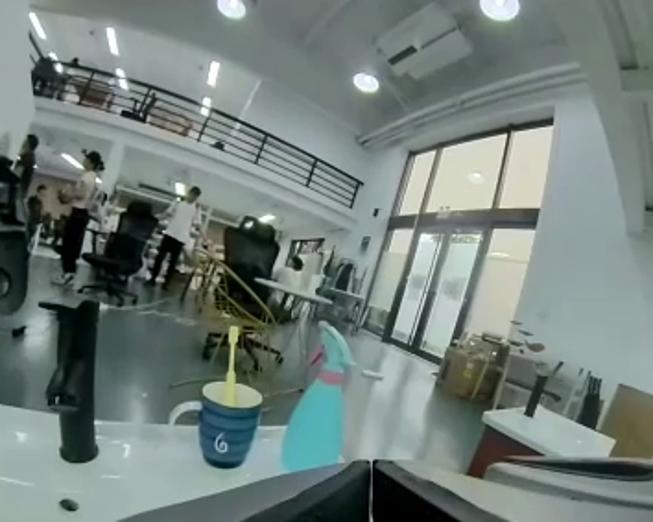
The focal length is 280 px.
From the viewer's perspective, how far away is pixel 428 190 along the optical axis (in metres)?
5.141

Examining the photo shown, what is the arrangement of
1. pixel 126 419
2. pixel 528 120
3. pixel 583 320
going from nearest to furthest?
1. pixel 126 419
2. pixel 583 320
3. pixel 528 120

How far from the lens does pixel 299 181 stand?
235.00 inches

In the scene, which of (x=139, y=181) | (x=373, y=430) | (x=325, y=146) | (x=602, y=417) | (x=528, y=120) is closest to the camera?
(x=373, y=430)

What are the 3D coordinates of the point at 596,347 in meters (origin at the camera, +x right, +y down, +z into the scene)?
(2.721, 0.739, 1.941)

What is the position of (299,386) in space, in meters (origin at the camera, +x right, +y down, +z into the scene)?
(-0.202, 0.850, 1.783)

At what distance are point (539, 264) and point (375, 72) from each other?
4430 millimetres

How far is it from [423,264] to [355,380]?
3009 mm

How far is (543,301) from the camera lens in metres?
2.587

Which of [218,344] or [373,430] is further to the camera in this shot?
[218,344]

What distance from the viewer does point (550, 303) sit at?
98.53 inches

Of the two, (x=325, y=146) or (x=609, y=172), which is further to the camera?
(x=325, y=146)

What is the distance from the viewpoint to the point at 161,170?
5028mm

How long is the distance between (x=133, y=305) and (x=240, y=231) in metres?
1.545

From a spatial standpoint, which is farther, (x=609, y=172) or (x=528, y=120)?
(x=528, y=120)

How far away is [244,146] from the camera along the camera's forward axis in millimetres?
5539

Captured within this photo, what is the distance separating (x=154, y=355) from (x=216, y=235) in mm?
3935

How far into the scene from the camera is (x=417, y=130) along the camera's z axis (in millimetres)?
5272

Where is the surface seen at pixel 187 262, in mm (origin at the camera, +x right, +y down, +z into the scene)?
(-2231, -31, 4387)

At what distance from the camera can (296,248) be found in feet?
22.252

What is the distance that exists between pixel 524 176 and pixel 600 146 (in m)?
1.169

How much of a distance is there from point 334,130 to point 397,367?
17.525 ft

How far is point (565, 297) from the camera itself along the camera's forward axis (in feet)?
7.819
